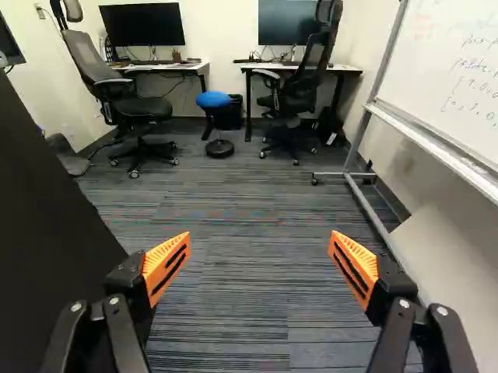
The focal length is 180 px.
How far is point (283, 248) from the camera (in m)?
1.147
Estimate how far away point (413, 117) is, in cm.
87.6
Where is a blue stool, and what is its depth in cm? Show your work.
Pixel: (215, 102)
Edge pixels: (214, 91), (216, 157)
Size in the image = sqrt((216 - 214)**2 + (157 - 91)**2) = 66 px
Physical size ~ 60.6 cm
Depth = focal length * physical size / size in the image = 180 * 60.6 / 66 = 165.3 cm
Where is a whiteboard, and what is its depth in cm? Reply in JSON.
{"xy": [441, 74], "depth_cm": 72.8}
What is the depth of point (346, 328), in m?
0.824
